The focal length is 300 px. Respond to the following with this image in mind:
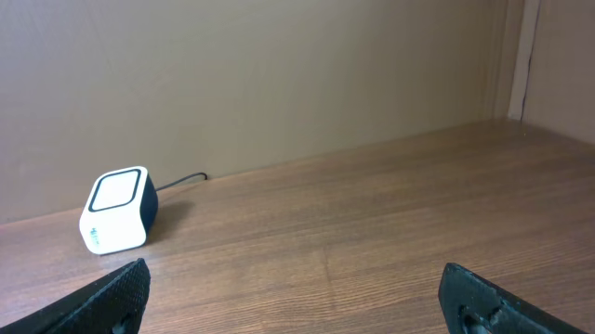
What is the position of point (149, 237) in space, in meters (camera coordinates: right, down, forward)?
(-0.230, 0.113, 0.474)

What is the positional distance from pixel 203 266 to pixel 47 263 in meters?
0.270

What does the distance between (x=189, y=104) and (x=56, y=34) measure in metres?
0.230

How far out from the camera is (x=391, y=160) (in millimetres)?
560

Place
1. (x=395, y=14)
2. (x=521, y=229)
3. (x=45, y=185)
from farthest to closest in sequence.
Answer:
(x=45, y=185), (x=395, y=14), (x=521, y=229)

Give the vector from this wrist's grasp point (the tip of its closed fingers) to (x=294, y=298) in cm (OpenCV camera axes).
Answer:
(0.0, 10.5, 22.2)

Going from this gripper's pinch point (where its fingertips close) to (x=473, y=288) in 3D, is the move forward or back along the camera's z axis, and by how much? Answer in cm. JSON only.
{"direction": "back", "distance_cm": 1.7}

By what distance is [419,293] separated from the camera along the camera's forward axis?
0.294 m

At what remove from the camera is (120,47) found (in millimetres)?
509

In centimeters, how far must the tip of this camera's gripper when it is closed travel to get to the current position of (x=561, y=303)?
29.7

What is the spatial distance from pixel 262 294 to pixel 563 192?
406 millimetres

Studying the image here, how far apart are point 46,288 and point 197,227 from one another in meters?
0.207

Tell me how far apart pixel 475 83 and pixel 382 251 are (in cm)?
45.9

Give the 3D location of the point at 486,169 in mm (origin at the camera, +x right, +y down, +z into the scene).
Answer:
(303, 5, 473)

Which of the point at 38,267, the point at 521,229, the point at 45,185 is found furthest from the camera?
the point at 45,185

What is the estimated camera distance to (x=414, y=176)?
1.615 feet

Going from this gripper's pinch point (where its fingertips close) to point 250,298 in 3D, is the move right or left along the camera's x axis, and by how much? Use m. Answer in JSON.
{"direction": "left", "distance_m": 0.048}

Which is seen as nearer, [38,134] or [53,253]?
[53,253]

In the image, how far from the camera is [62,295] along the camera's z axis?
38.6 centimetres

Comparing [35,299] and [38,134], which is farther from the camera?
[38,134]

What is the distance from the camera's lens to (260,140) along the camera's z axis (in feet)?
2.000

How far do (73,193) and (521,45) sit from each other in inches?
37.21

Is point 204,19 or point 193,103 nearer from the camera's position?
point 204,19

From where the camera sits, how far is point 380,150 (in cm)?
60.7

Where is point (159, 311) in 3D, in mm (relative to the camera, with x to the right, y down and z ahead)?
(-151, 162, 333)

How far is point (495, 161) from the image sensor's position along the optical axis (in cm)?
48.9

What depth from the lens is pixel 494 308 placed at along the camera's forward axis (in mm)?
70
